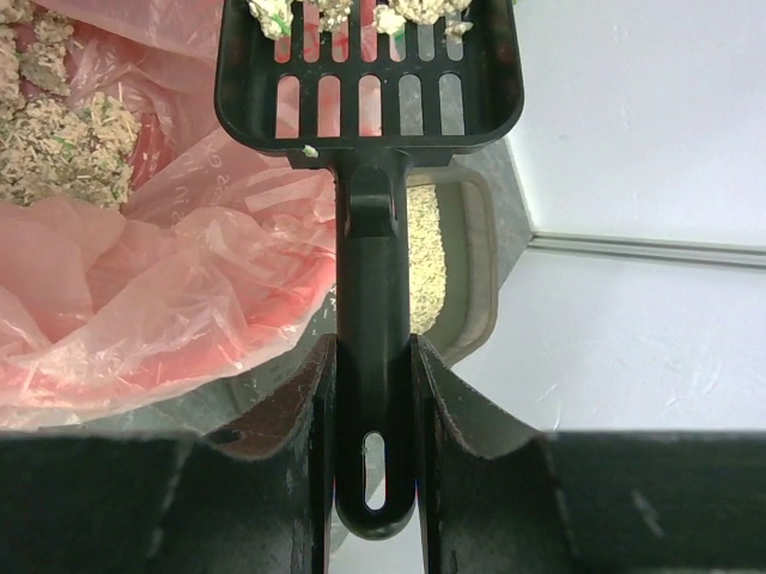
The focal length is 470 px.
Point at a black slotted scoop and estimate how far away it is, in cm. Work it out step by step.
Pixel: (371, 166)
Opposite edges: (369, 50), (369, 537)
Size in the image = 537 - 50 = 487 px
Real size ≈ 14.9 cm
Depth = focal length · real size / size in the image = 470 · 14.9 / 487 = 14.4 cm
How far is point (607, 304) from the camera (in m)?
0.76
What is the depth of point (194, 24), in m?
0.31
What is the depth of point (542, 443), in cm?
3.8
